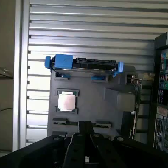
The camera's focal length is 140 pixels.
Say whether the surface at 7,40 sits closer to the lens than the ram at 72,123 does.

Nope.

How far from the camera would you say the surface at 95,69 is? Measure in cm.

~21 centimeters.

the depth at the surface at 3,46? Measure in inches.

~48 inches.

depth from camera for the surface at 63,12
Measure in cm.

~36 centimeters.

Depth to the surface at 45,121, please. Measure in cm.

~36 centimeters.

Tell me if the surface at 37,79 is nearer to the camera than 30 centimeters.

Nope.

